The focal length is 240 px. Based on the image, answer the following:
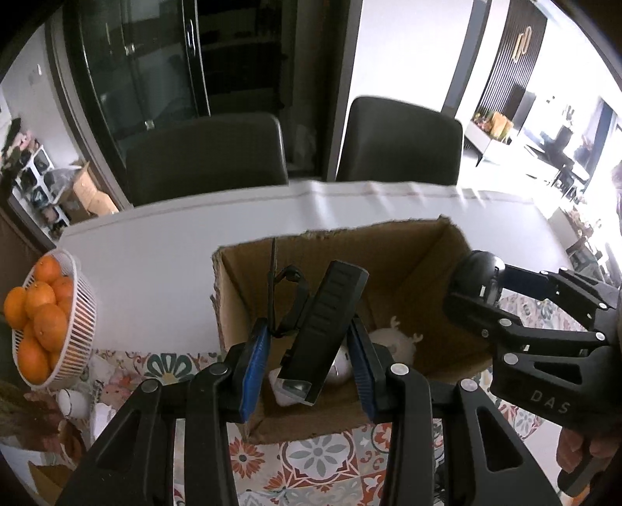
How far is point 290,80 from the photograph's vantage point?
1.062 m

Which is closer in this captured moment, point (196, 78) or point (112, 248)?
point (112, 248)

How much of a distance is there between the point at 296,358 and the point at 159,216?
0.432m

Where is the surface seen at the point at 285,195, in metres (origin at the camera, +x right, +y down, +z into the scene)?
(-0.043, -0.128, 0.432)

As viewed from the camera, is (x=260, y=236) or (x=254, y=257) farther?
(x=260, y=236)

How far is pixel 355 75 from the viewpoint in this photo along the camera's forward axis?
888 millimetres

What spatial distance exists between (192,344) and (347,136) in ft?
1.944

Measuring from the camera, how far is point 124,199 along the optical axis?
1317 millimetres

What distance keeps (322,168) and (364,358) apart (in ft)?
5.082

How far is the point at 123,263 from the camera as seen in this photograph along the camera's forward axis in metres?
0.340

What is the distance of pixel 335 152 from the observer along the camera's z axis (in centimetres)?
128.3

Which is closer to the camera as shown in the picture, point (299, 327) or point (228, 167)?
point (299, 327)

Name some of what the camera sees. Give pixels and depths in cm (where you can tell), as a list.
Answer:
- white slatted basket (84, 319)
- brown cardboard box (408, 265): 28.7 cm

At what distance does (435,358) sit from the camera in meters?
0.254

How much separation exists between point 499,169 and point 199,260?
3.092 meters

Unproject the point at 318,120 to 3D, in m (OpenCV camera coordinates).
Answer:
(0.061, -0.905, 1.302)

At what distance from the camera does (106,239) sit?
365 mm

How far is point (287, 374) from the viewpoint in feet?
0.325
